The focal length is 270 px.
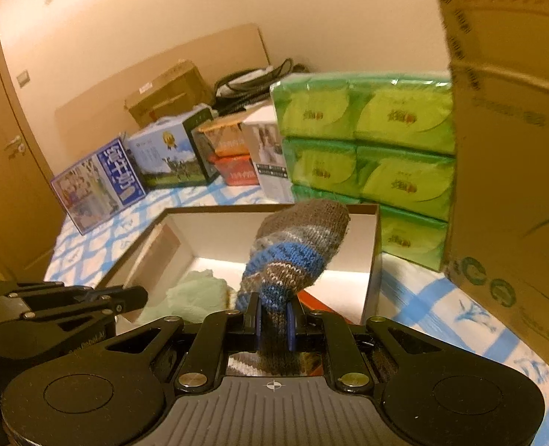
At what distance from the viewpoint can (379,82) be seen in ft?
0.880

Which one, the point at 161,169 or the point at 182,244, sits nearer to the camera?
the point at 182,244

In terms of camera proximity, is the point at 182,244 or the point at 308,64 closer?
the point at 182,244

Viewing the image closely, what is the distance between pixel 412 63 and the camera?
0.735 metres

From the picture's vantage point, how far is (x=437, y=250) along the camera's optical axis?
0.314 m

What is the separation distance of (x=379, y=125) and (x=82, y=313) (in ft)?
1.096

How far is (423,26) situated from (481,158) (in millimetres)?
737

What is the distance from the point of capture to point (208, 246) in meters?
0.462

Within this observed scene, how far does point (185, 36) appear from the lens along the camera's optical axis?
51.03 inches

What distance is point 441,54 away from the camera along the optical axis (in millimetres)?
616

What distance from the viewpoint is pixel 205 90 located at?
1.300m

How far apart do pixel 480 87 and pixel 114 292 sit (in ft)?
1.073

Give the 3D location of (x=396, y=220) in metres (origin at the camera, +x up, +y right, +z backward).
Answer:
(0.004, 0.163, -0.345)

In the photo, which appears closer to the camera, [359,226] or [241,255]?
[359,226]

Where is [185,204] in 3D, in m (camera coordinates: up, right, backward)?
(0.051, -0.237, -0.710)

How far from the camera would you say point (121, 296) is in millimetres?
173

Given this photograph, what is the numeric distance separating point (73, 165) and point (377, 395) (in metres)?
0.945

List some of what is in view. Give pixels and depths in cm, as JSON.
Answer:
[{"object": "striped knit sock", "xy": [296, 252], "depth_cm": 14.4}]
